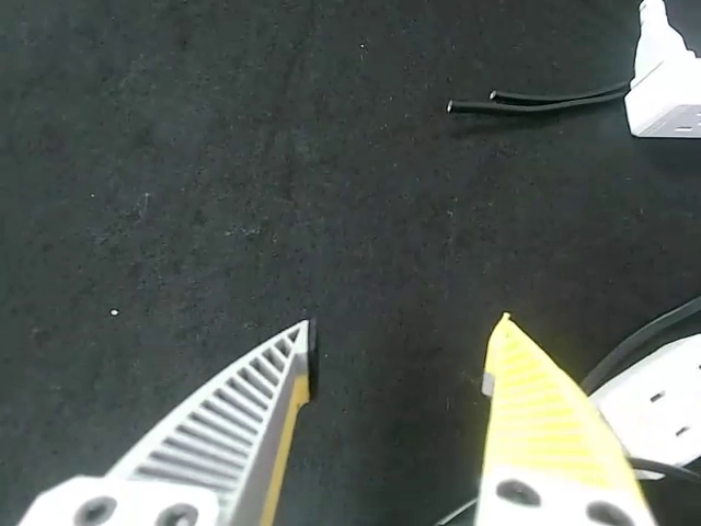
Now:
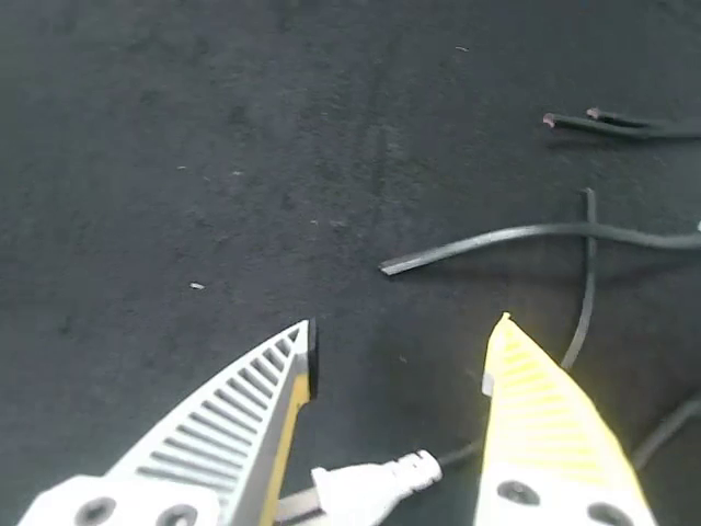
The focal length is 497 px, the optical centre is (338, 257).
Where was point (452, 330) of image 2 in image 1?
[374, 323]
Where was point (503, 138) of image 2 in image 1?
[409, 130]
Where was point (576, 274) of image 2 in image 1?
[490, 253]
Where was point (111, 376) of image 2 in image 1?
[34, 413]
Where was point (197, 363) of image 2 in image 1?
[120, 389]
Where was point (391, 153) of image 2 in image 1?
[300, 157]
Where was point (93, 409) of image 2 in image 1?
[19, 448]
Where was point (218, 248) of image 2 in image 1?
[133, 271]
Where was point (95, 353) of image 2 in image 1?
[17, 392]
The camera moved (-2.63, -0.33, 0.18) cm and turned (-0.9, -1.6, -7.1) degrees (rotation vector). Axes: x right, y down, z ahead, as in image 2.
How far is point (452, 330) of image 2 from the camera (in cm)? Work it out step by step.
Same point in image 1: (374, 323)
Lens distortion: small
Corrected for the turn = (374, 323) rotated by (0.9, 1.6, 7.1) degrees = (380, 320)
Parallax in x = 380 - 452 = -72 px
Pixels from centre = 380 - 338 = 42 px
Depth = (focal length * move right - pixels from centre * move ahead) / parallax = (497 * (-2.63) - 42 * 0.18) / (-72) = (-1307.11 - 7.56) / (-72) = -1314.67 / (-72) = 18.3 cm
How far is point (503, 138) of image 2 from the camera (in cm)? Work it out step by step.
Same point in image 1: (409, 130)
Lens distortion: small
Corrected for the turn = (409, 130) rotated by (0.9, 1.6, 7.1) degrees = (439, 132)
Parallax in x = 439 - 503 = -64 px
Pixels from centre = 439 - 338 = 101 px
Depth = (focal length * move right - pixels from centre * move ahead) / parallax = (497 * (-2.63) - 101 * 0.18) / (-64) = (-1307.11 - 18.18) / (-64) = -1325.29 / (-64) = 20.7 cm
